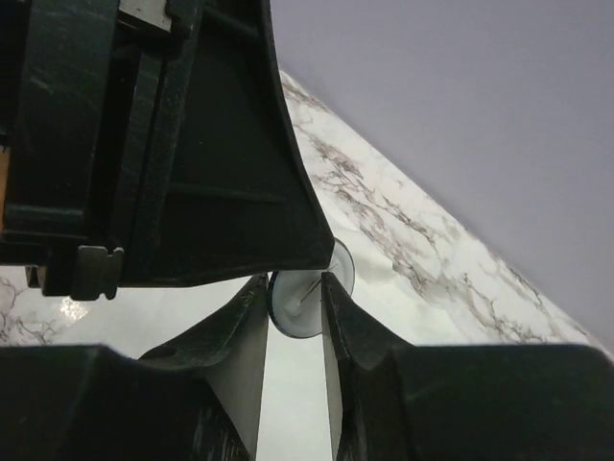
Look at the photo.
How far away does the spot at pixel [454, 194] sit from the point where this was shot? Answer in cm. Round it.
Depth: 59 centimetres.
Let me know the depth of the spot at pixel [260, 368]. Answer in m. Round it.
That's 0.12 metres.
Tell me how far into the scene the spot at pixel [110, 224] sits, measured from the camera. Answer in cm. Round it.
It's about 7 centimetres away.
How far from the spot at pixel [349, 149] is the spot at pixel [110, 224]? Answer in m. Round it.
The distance is about 0.55 metres.
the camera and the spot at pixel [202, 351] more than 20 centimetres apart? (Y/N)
N
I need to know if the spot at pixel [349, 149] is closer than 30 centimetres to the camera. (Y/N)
N
